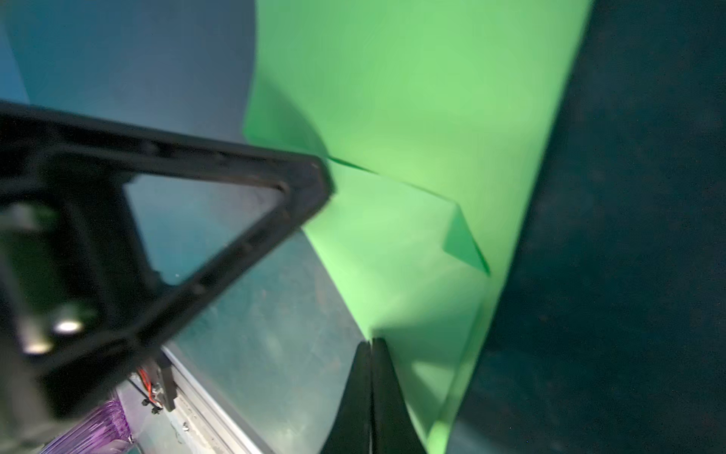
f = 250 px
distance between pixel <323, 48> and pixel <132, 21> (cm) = 15.5
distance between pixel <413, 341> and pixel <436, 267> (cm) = 2.9
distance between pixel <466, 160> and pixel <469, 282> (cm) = 3.2
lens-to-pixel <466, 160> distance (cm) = 6.3
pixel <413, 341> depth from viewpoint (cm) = 8.8
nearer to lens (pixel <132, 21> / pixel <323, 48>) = pixel <323, 48>
